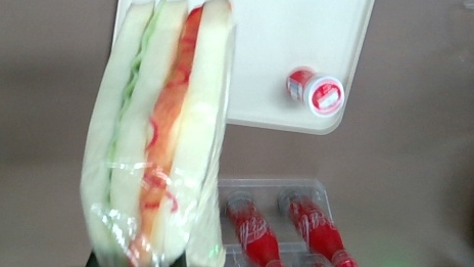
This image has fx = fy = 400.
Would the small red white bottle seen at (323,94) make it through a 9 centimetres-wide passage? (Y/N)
Y
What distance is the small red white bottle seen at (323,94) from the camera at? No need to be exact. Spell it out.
Fifty-four centimetres
